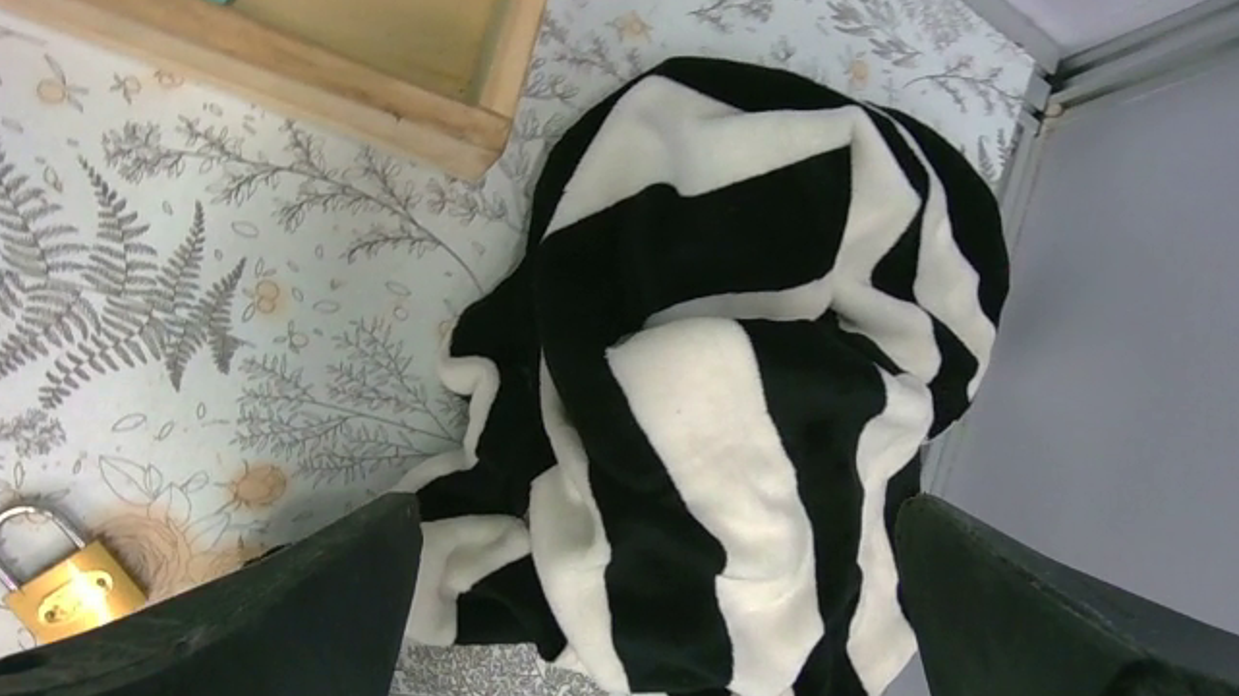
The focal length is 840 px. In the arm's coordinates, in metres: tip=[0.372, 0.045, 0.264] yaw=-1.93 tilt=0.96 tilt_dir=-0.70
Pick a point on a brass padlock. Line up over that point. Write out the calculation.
Brass padlock: at (84, 590)
Going straight down, the gripper lands at: (421, 451)
Offset right in the picture ≈ -0.130 m
Offset up in the picture ≈ -0.050 m
Picture right, in the arm's axes = (cos(yaw), sin(yaw)) = (cos(-1.93), sin(-1.93)) = (-0.352, -0.936)
Picture up, in the arm's axes = (-sin(yaw), cos(yaw)) = (0.936, -0.352)
Move = offset right × picture right + offset up × picture up = -0.130 × (-0.352, -0.936) + (-0.050) × (0.936, -0.352) = (-0.001, 0.139) m
New position = tip + move = (0.372, 0.045) + (-0.001, 0.139) = (0.371, 0.184) m
Distance to move = √((-0.001)² + 0.139²) = 0.139 m
Already lined up (within 0.02 m)? 0.139 ≥ 0.02, so no
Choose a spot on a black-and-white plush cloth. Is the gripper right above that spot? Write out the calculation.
Black-and-white plush cloth: at (720, 352)
Going straight down, the gripper lands at: (421, 451)
Offset right in the picture ≈ 0.098 m
Offset up in the picture ≈ 0.041 m
Picture right, in the arm's axes = (cos(yaw), sin(yaw)) = (cos(-1.93), sin(-1.93)) = (-0.352, -0.936)
Picture up, in the arm's axes = (-sin(yaw), cos(yaw)) = (0.936, -0.352)
Move = offset right × picture right + offset up × picture up = 0.098 × (-0.352, -0.936) + 0.041 × (0.936, -0.352) = (0.004, -0.106) m
New position = tip + move = (0.372, 0.045) + (0.004, -0.106) = (0.376, -0.061) m
Distance to move = √(0.004² + (-0.106)²) = 0.106 m
Lined up (within 0.02 m)? 0.106 ≥ 0.02, so no
